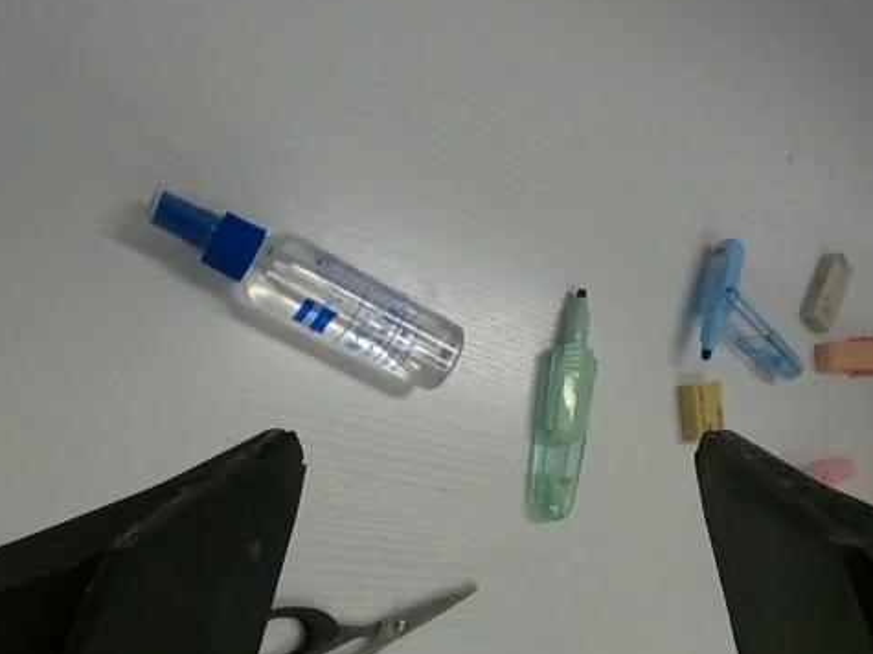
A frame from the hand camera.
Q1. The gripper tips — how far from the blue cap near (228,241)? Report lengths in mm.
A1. roughly 164 millimetres

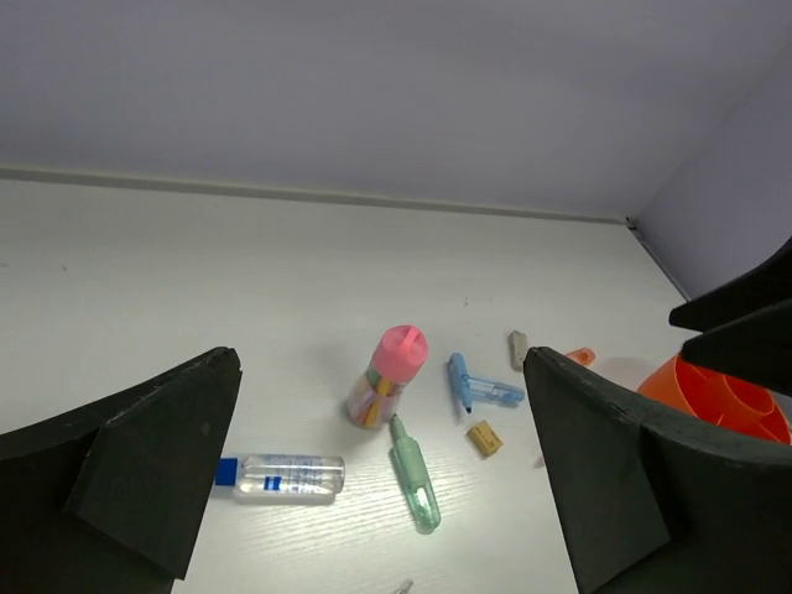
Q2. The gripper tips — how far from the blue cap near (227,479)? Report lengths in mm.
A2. roughly 300 millimetres

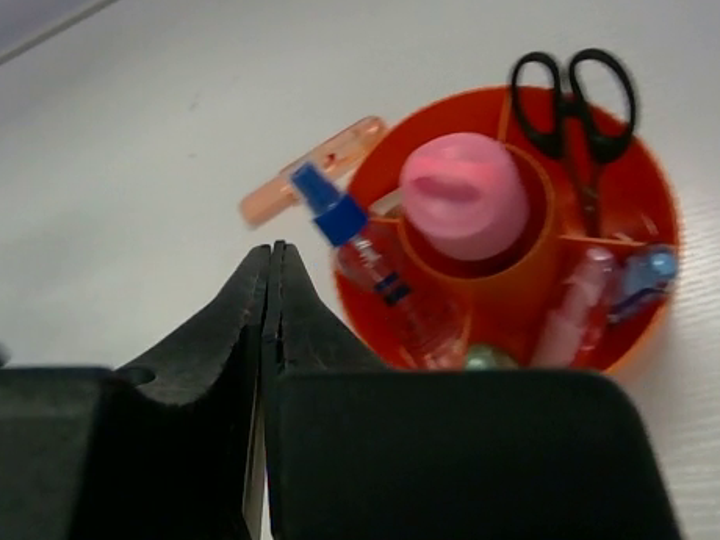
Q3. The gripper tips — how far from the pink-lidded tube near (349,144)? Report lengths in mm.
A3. roughly 285 millimetres

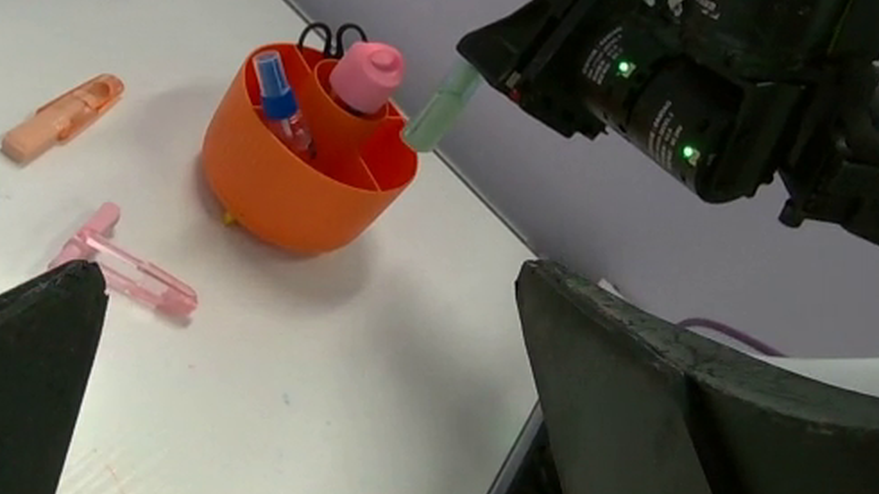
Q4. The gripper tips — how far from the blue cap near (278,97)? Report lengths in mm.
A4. roughly 306 millimetres

